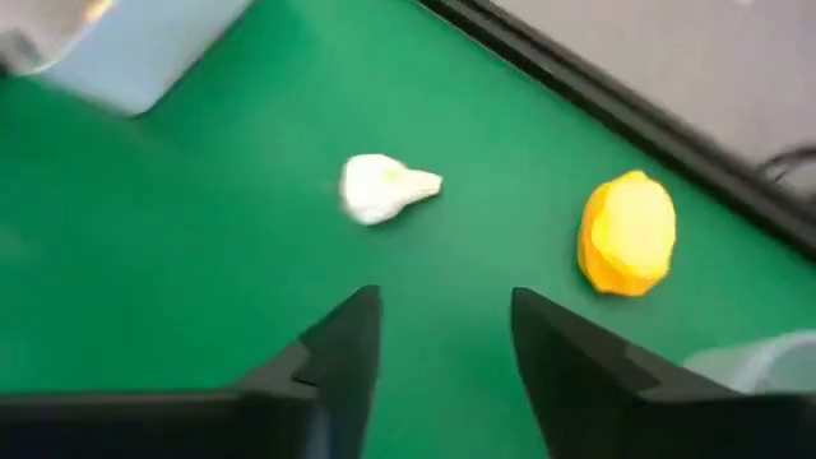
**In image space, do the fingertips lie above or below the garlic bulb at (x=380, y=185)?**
Below.

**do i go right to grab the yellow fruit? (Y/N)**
Y.

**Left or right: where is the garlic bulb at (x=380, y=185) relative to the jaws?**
Left.

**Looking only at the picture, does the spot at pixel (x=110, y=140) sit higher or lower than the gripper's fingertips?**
Higher.

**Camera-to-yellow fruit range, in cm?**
21.5 centimetres.

